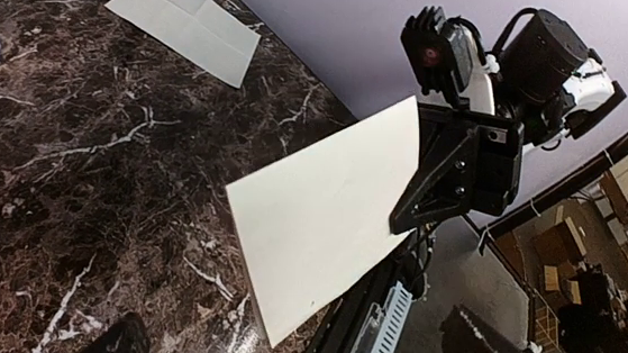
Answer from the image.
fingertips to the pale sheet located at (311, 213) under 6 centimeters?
no
